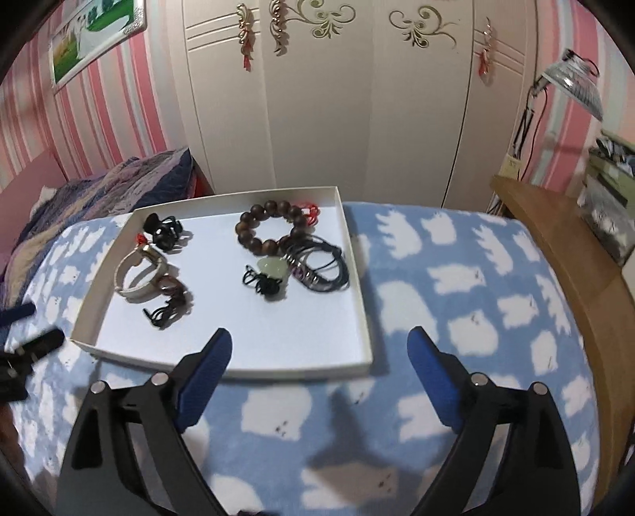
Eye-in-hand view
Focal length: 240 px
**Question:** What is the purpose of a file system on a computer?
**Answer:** A file system organises how data is stored, named and retrieved on a storage device.

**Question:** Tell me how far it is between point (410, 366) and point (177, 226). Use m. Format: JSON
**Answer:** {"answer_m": 0.322}

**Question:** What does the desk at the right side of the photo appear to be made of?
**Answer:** Wood

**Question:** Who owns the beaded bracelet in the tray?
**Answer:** The photo cannot show that.

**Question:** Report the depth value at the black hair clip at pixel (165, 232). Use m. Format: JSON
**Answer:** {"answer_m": 0.276}

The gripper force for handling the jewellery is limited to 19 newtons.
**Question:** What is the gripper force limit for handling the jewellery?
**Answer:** 19 newtons

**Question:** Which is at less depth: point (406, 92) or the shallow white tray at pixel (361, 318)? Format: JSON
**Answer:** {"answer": "shallow white tray at pixel (361, 318)"}

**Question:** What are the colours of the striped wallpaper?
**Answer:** Pink, white and red tones

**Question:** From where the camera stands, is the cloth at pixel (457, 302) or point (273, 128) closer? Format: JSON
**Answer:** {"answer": "cloth at pixel (457, 302)"}

